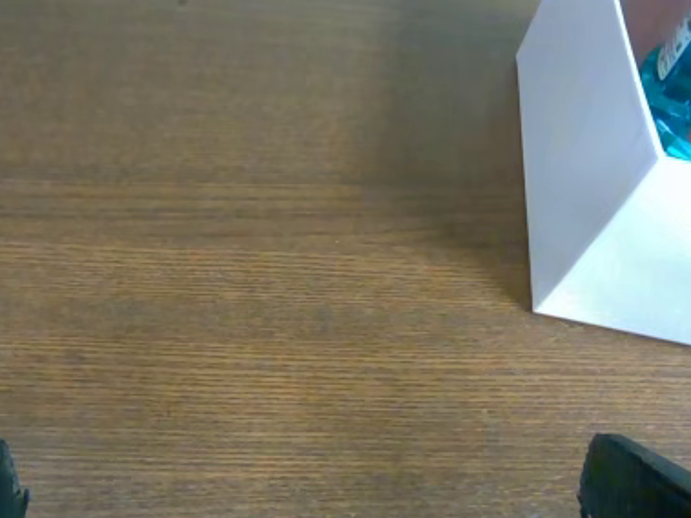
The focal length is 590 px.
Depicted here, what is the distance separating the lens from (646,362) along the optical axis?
9.93 inches

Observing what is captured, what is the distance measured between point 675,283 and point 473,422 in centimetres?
9.1

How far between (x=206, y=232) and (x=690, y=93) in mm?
243

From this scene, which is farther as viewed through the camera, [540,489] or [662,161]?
[540,489]

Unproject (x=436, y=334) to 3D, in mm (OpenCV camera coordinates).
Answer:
(37, 31, 244)

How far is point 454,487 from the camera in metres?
0.209

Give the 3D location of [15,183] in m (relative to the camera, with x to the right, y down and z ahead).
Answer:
(-0.149, -0.034, 0.257)

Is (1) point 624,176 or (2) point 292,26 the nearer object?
(1) point 624,176

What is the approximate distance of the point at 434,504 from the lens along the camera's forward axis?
0.671ft

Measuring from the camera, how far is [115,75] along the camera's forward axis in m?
0.310

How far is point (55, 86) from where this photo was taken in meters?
0.298

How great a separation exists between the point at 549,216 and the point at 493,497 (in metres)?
0.120

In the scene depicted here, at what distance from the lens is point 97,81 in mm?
306

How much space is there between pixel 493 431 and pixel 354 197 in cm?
12.1

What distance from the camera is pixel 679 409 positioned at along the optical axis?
0.241m

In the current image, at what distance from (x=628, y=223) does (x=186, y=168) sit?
0.617ft

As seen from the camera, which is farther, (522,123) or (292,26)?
(292,26)

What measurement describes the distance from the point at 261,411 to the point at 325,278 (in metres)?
0.065

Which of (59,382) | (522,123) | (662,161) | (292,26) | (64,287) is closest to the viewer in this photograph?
(662,161)

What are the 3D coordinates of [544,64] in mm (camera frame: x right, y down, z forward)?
(102, -101, 312)

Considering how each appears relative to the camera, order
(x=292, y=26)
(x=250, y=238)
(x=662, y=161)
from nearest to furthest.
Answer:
(x=662, y=161) < (x=250, y=238) < (x=292, y=26)

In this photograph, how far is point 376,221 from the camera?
0.276 metres

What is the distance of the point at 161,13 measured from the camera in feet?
1.144
